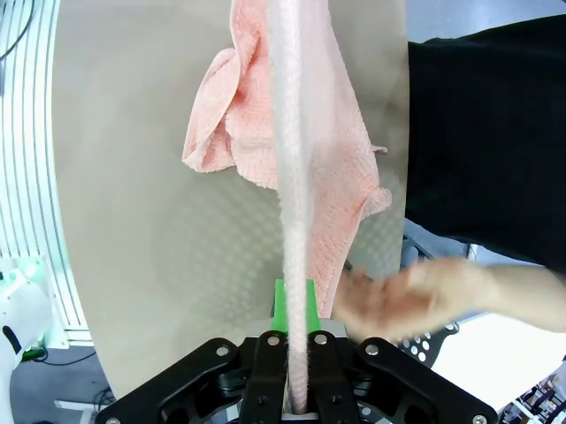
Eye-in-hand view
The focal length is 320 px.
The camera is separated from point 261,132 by 0.415 meters.
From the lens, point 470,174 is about 0.431 meters away.
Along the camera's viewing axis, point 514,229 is 0.370 meters out.
